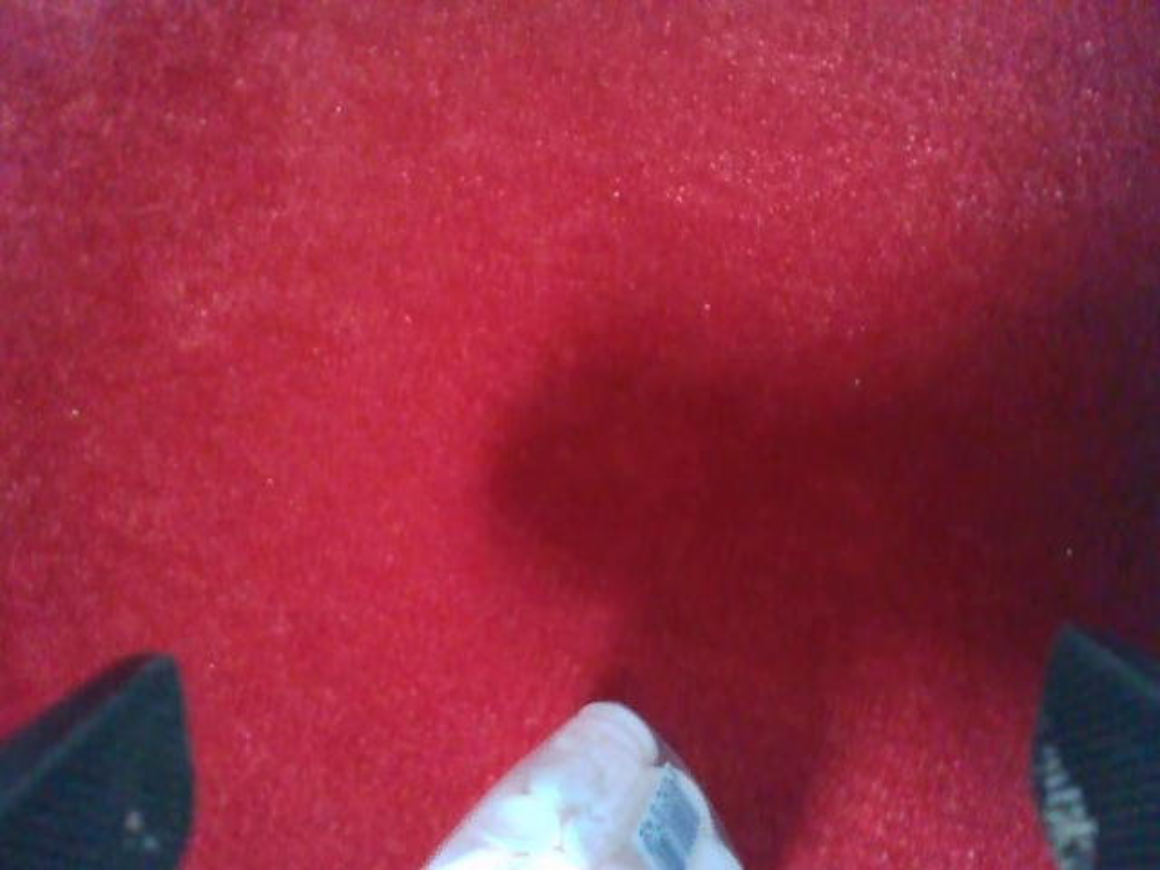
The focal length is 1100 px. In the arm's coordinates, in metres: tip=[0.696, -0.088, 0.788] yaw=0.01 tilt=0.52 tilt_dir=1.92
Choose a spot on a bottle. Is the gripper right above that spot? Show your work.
Bottle: at (589, 805)
Where the gripper would land: (660, 669)
Gap right in the picture ≈ -0.002 m
Gap up in the picture ≈ -0.010 m
Picture right, in the arm's axes = (cos(yaw), sin(yaw)) = (cos(0.01), sin(0.01)) = (1.000, 0.010)
Picture up, in the arm's axes = (-sin(yaw), cos(yaw)) = (-0.010, 1.000)
Move = gap right · picture right + gap up · picture up = -0.002 · (1.000, 0.010) + (-0.010) · (-0.010, 1.000) = (-0.002, -0.010) m
Target = tip + move = (0.696, -0.088) + (-0.002, -0.010) = (0.694, -0.098) m
Distance to move = √((-0.002)² + (-0.010)²) = 0.010 m
Lined up (within 0.02 m)? 0.010 < 0.02, so yes
